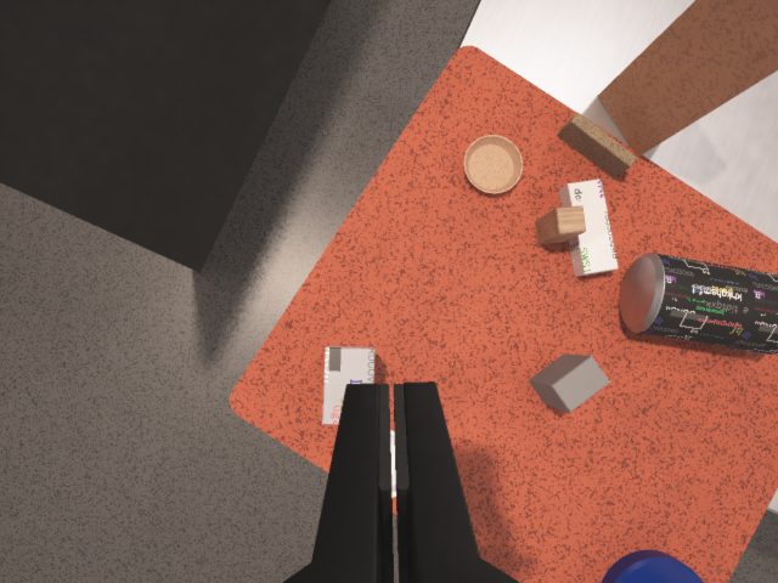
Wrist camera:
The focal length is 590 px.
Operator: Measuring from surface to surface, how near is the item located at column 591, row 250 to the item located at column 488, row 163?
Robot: 1.5 in
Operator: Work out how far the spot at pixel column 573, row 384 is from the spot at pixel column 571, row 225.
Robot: 4.8 in
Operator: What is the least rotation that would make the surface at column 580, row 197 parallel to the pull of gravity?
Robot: 90 degrees
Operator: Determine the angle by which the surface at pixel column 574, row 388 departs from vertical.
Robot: 90 degrees
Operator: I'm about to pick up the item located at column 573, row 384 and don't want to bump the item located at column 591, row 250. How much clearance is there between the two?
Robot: 2.6 in
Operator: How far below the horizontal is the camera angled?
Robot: 84 degrees
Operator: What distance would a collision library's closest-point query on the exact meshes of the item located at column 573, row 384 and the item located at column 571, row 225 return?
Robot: 3.7 in
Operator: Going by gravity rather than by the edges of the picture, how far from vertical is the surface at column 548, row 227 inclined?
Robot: 0 degrees
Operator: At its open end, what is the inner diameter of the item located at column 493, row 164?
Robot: 1.9 in
